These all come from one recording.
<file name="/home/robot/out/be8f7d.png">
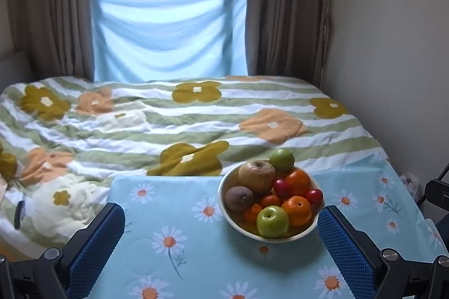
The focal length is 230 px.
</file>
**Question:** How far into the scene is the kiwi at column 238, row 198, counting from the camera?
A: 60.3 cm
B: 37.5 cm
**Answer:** B

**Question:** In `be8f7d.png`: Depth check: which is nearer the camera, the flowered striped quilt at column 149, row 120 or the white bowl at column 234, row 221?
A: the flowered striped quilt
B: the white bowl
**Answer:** B

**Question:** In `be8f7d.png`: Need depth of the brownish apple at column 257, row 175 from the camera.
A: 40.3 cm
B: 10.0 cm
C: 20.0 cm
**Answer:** A

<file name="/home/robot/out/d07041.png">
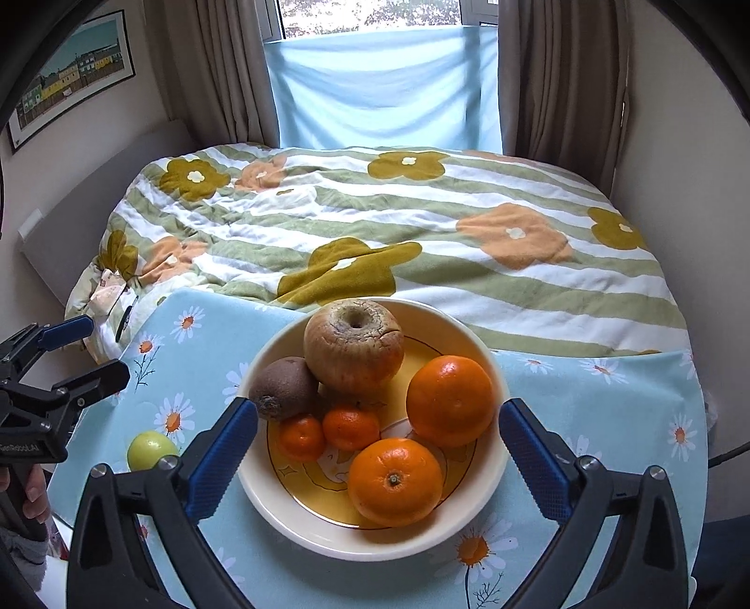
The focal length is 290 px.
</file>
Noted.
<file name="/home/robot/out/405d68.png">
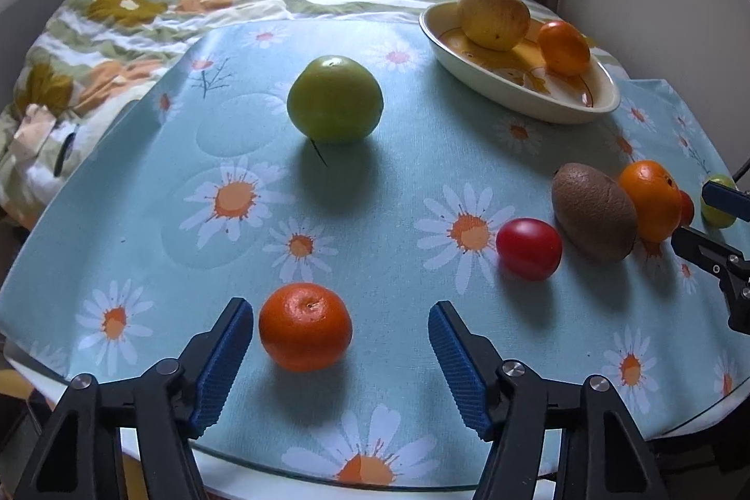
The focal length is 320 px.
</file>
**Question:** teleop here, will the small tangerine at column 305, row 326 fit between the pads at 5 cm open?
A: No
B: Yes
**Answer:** B

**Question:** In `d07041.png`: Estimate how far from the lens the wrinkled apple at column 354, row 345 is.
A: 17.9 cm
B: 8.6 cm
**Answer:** A

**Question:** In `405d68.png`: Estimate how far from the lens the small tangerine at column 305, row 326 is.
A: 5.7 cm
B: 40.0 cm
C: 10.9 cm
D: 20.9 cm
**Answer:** C

